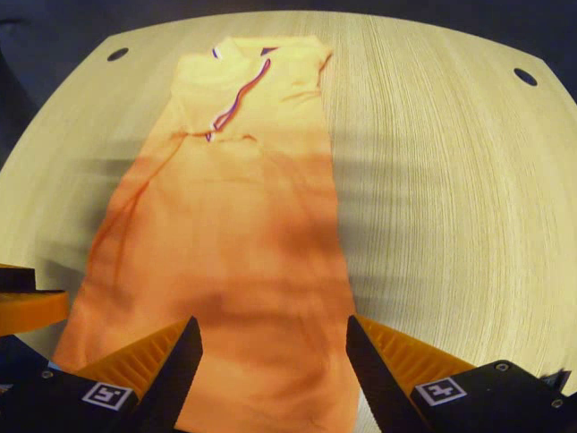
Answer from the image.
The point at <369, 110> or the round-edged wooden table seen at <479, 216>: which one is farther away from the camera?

the point at <369, 110>

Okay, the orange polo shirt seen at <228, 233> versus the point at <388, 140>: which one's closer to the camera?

the orange polo shirt seen at <228, 233>

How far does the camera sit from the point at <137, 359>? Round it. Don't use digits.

ten centimetres

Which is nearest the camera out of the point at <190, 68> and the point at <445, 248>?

the point at <445, 248>

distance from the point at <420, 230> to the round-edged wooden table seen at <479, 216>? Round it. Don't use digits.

seven centimetres

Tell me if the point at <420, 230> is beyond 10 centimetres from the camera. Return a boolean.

true

